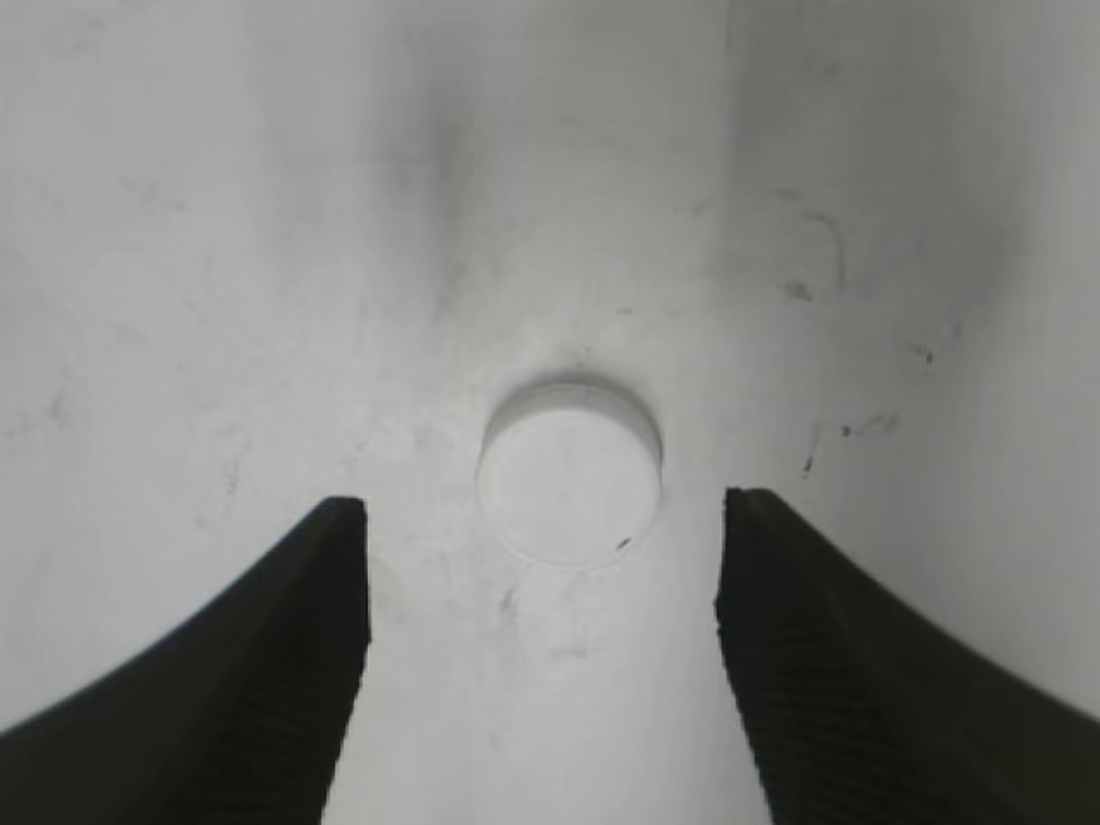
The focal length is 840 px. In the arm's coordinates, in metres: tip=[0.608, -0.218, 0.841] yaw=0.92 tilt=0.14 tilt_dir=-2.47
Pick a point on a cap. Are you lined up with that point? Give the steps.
Cap: at (569, 473)
Where the gripper would land: (575, 411)
Gap right in the picture ≈ -0.001 m
Gap up in the picture ≈ -0.013 m
Picture right, in the arm's axes = (cos(yaw), sin(yaw)) = (cos(0.92), sin(0.92)) = (0.606, 0.796)
Picture up, in the arm's axes = (-sin(yaw), cos(yaw)) = (-0.796, 0.606)
Move = gap right × picture right + gap up × picture up = -0.001 × (0.606, 0.796) + (-0.013) × (-0.796, 0.606) = (0.010, -0.009) m
Goal = tip + move = (0.608, -0.218) + (0.010, -0.009) = (0.618, -0.227) m
Distance to move = √(0.010² + (-0.009)²) = 0.013 m
Lined up (within 0.02 m)? 0.013 < 0.02, so yes
